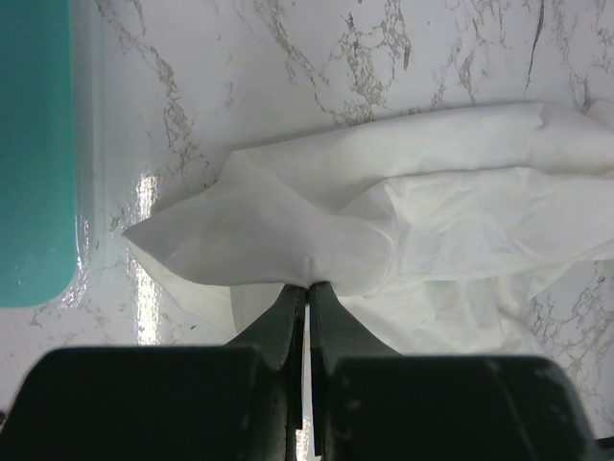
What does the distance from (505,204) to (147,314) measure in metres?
0.34

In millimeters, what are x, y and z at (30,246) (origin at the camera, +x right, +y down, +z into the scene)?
(-194, 10, 255)

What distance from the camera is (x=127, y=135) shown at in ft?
0.92

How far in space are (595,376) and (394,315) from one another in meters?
0.33

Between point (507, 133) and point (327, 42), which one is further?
point (507, 133)

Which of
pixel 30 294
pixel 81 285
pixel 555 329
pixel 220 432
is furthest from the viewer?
pixel 555 329

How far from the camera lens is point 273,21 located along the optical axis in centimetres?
29.4

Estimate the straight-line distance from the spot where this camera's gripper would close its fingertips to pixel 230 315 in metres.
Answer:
0.18

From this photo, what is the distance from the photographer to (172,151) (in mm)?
292

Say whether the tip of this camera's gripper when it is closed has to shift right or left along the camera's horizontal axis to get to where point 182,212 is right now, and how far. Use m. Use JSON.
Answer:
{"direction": "left", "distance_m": 0.092}

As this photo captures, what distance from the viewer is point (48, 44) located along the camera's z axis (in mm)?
237

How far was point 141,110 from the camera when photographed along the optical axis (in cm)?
28.1

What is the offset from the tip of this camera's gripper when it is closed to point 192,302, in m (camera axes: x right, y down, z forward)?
(-0.096, 0.038, 0.156)

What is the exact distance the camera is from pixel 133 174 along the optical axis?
28.8 cm

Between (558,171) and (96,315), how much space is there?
1.472 feet

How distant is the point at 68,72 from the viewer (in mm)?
243

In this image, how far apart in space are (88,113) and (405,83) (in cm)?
25.7

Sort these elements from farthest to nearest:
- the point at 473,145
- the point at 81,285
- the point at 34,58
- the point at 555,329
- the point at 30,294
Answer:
the point at 555,329 → the point at 473,145 → the point at 81,285 → the point at 30,294 → the point at 34,58

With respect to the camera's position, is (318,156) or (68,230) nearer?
(68,230)

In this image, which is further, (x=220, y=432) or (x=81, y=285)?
(x=81, y=285)

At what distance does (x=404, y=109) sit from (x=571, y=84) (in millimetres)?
193

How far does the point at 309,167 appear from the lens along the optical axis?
314 mm

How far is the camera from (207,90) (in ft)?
0.95

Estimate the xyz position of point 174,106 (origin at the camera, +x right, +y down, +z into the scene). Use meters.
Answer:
(-0.106, -0.096, 0.286)

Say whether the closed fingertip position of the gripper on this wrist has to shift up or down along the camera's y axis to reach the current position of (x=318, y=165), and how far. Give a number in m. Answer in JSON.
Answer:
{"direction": "up", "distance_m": 0.074}

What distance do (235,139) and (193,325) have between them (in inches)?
6.33

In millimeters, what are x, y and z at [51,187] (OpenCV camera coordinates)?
(-177, -30, 253)
